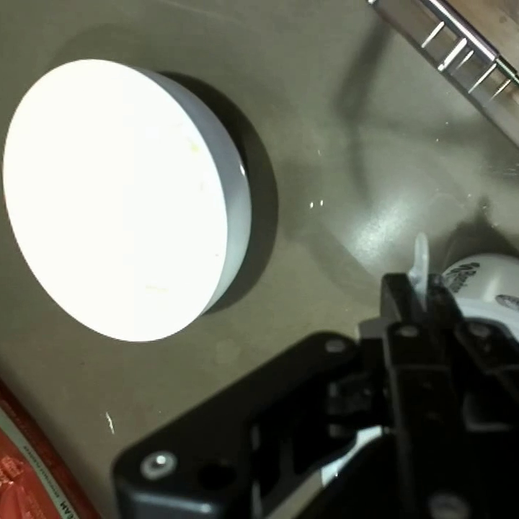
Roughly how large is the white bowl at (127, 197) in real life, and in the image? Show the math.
Physical size ≈ 16.4 cm
Opposite edges: (33, 85), (213, 303)
Size in the image = √((213 − 33)² + (303 − 85)²) = 283 px
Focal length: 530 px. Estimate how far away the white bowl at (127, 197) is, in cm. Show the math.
Depth = focal length × physical size / size in the image = 530 × 16.4 / 283 = 30.7 cm
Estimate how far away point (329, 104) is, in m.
0.312
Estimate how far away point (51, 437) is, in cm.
49.8
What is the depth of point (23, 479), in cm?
45.0
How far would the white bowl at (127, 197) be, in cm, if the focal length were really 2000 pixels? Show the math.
Depth = focal length × physical size / size in the image = 2000 × 16.4 / 283 = 115.9 cm
